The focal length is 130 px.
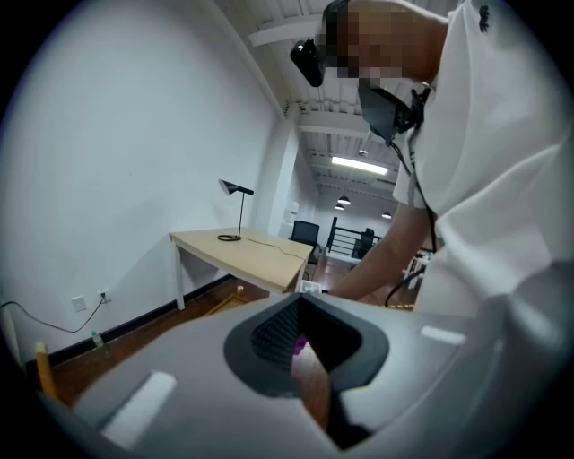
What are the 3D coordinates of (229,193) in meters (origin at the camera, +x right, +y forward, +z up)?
(-0.424, 0.892, 0.244)

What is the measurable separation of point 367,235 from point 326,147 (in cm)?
215.4

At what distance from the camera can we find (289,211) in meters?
2.37

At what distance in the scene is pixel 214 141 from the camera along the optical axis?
3.023ft

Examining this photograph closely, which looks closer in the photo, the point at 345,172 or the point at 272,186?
the point at 272,186

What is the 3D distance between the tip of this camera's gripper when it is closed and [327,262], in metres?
3.17

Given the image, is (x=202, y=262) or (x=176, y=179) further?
(x=202, y=262)

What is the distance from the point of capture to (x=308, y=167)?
351.1 cm

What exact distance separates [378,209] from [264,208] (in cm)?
429.2

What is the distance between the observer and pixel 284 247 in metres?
1.10

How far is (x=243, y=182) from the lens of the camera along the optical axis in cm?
141.0

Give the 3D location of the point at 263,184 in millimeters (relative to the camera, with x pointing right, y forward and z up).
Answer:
(-351, 1755, 587)

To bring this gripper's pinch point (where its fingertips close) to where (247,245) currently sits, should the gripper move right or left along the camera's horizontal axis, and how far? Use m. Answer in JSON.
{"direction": "left", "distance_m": 0.319}

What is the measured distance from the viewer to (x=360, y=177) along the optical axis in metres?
3.86

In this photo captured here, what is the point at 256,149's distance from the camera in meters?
1.44

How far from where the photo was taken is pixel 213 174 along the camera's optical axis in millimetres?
1030

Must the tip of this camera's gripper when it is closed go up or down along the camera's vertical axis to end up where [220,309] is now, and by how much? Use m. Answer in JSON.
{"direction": "down", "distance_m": 0.243}

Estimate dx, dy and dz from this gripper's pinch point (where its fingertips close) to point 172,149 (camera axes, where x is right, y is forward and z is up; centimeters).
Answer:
(-76.9, 53.5, 56.7)

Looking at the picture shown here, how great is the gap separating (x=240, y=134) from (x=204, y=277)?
145.5 centimetres

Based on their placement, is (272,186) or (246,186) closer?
(246,186)

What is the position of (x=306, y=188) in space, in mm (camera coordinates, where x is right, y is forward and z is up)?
(507, 3947, 1173)

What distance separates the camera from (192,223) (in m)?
0.96

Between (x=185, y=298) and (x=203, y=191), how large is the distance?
3.156 feet

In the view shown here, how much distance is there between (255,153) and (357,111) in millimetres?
1602

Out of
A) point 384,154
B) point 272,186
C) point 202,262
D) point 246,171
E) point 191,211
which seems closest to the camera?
point 191,211

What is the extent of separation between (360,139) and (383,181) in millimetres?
1751

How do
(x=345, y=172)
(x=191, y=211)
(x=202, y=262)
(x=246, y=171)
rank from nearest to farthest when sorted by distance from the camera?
(x=191, y=211), (x=202, y=262), (x=246, y=171), (x=345, y=172)
